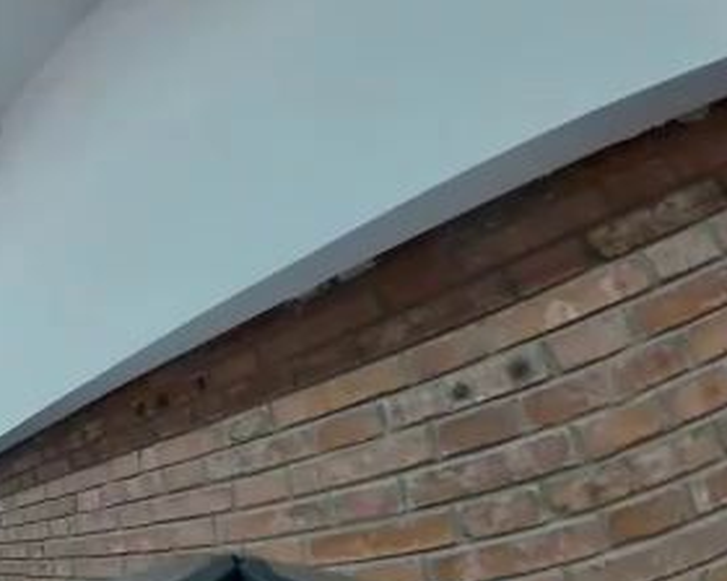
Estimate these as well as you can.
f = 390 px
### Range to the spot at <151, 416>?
73.7 centimeters

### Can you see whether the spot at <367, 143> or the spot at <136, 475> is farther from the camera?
the spot at <136, 475>

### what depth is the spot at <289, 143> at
62.9 centimeters

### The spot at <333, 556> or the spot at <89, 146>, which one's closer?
the spot at <333, 556>

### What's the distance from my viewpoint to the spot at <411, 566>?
50.0 centimeters

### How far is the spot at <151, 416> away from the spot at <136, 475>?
14.9 centimeters

